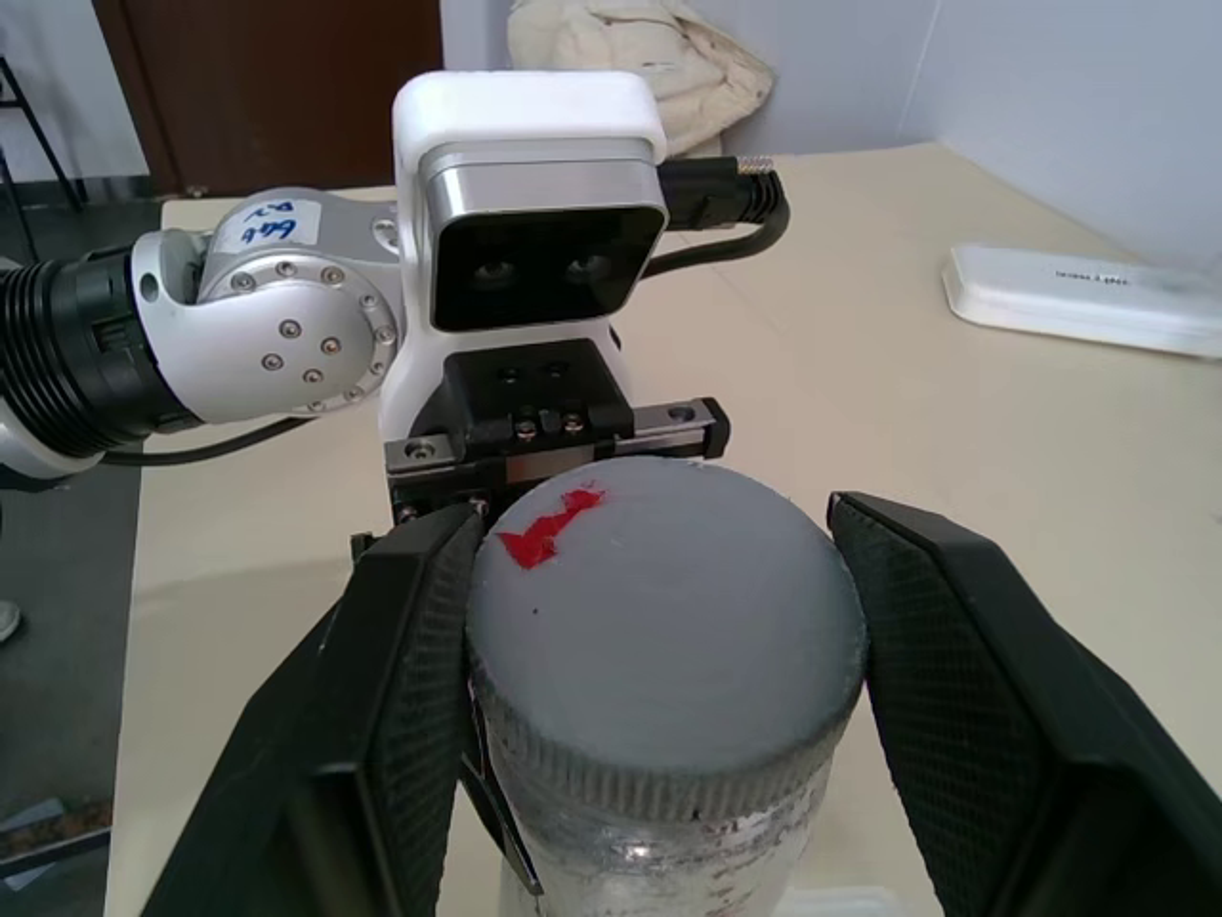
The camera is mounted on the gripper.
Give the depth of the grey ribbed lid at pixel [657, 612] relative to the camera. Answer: 8.8 cm
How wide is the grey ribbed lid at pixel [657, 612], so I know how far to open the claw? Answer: 4.5 cm
